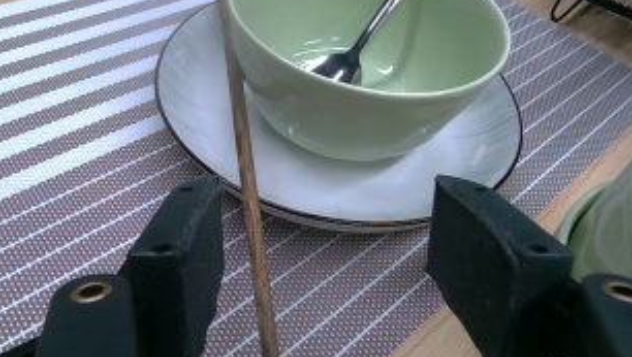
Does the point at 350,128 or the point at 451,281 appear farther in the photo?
the point at 350,128

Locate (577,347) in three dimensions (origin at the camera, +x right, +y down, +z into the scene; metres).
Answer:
(0.039, 0.025, 0.069)

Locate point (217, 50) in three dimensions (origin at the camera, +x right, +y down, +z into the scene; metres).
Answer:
(-0.055, -0.071, 0.245)

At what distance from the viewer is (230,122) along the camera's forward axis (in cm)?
22.7

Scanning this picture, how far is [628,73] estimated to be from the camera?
13.28 inches

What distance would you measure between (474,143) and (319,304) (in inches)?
4.70

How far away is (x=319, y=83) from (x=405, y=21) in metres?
0.11

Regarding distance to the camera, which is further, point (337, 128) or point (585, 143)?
point (585, 143)

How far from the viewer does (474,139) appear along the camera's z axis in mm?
238

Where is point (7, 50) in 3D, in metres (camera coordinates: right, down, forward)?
(-0.176, -0.073, 0.243)

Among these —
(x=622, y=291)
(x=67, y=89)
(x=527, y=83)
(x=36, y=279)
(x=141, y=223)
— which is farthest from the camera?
(x=527, y=83)

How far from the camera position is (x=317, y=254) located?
0.20 m

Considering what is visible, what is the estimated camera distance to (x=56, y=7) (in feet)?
0.91

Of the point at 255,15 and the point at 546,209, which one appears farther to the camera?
the point at 546,209

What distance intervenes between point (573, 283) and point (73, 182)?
196mm

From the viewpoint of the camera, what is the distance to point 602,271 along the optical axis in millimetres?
120

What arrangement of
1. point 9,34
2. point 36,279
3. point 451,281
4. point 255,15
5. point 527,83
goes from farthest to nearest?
point 527,83
point 9,34
point 255,15
point 36,279
point 451,281

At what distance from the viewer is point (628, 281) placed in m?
0.07

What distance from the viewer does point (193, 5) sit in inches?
11.89

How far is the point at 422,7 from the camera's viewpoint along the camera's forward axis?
23.8cm

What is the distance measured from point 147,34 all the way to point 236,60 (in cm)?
10.2

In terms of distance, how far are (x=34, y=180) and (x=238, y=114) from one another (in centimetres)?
9.9

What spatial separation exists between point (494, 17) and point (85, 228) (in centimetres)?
20.1
